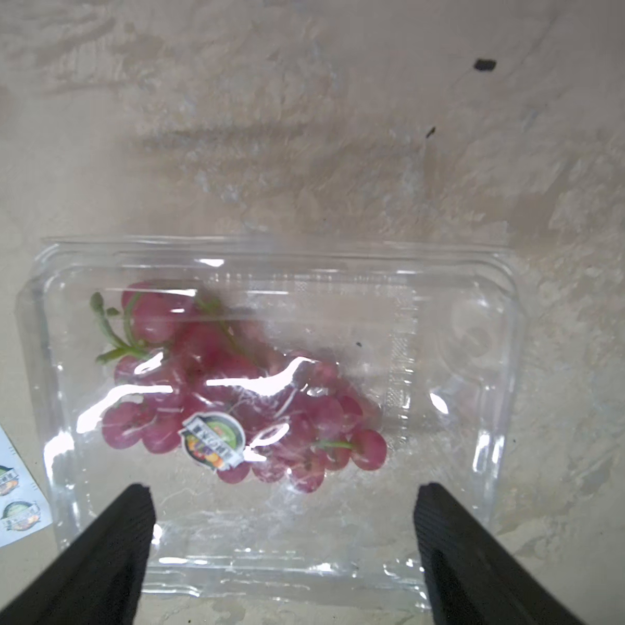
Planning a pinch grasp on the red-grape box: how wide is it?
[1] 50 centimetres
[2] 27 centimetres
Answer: [2] 27 centimetres
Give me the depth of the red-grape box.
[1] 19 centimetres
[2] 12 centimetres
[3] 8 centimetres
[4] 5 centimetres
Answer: [1] 19 centimetres
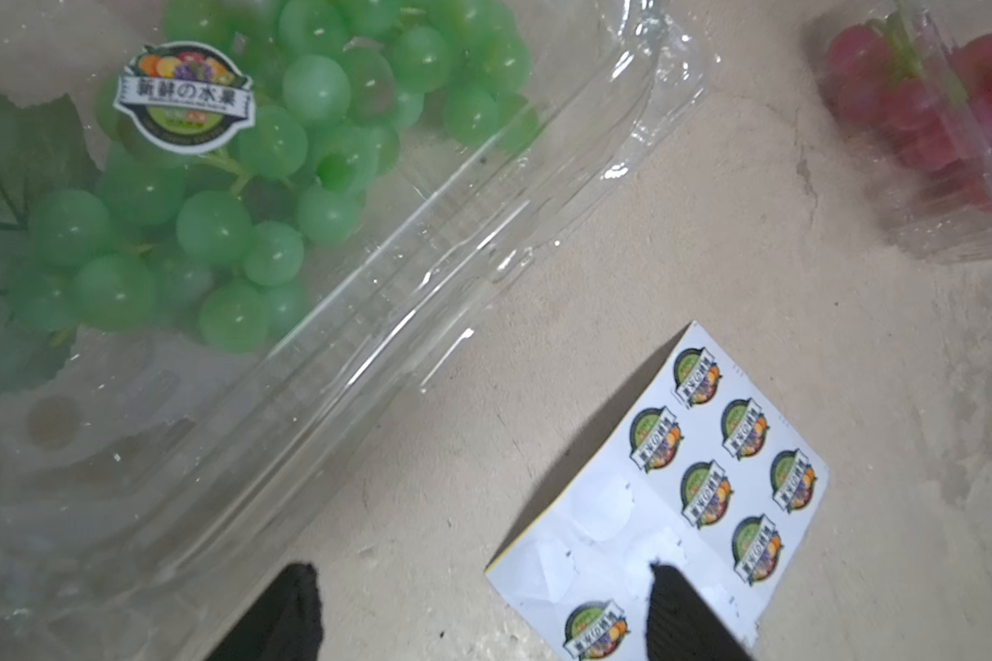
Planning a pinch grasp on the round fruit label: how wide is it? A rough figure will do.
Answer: 2 centimetres
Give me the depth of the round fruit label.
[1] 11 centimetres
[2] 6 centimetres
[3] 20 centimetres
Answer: [1] 11 centimetres
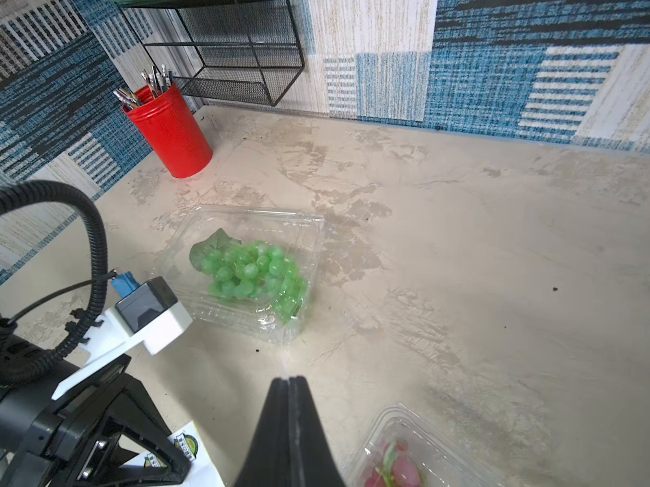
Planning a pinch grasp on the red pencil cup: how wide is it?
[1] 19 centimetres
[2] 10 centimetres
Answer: [2] 10 centimetres
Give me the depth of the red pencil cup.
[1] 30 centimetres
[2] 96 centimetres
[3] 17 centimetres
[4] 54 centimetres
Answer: [4] 54 centimetres
